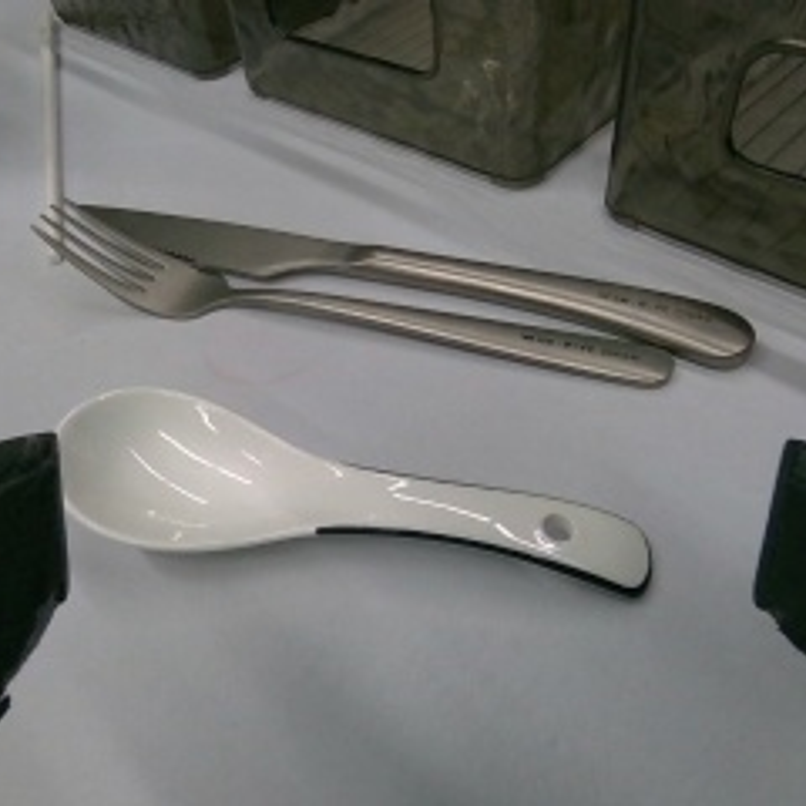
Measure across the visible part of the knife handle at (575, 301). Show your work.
Physical size ≈ 10.9 cm
Edges: (367, 249), (751, 345)
Size in pixels = √((751 - 367)² + (345 - 249)²) = 396 px
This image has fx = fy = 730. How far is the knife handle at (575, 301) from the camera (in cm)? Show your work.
Depth = focal length × physical size / size in pixels = 730 × 10.9 / 396 = 20.1 cm
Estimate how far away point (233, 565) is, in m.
0.167
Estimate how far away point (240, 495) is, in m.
0.178
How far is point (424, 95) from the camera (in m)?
0.244
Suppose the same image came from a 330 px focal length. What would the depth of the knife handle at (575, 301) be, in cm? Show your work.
Depth = focal length × physical size / size in pixels = 330 × 10.9 / 396 = 9.1 cm
